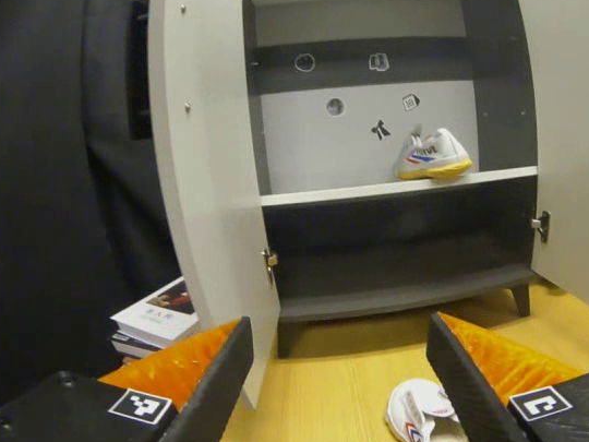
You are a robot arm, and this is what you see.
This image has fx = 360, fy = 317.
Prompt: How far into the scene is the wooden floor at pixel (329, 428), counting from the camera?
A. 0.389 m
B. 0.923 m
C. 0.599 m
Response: A

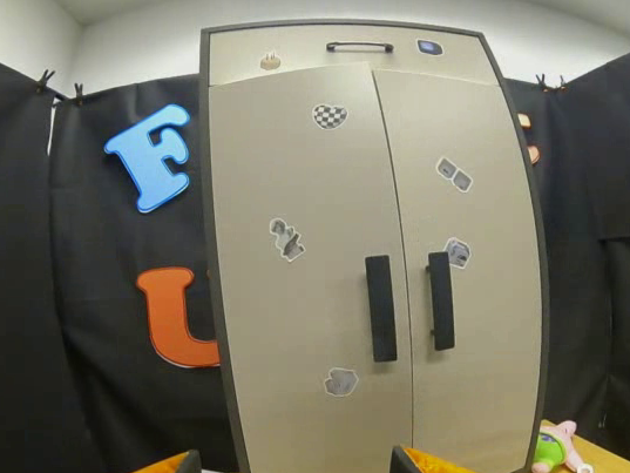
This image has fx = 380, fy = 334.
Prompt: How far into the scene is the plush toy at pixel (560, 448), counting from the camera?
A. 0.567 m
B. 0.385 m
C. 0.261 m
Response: A

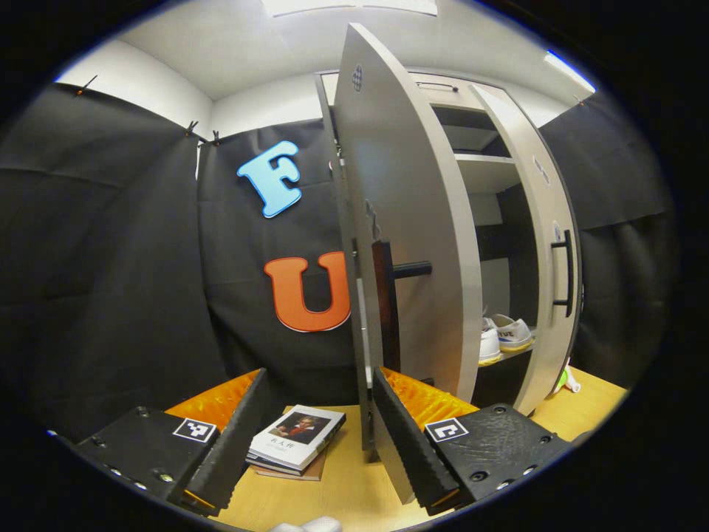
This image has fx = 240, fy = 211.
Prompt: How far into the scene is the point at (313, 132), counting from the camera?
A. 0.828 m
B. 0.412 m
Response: A

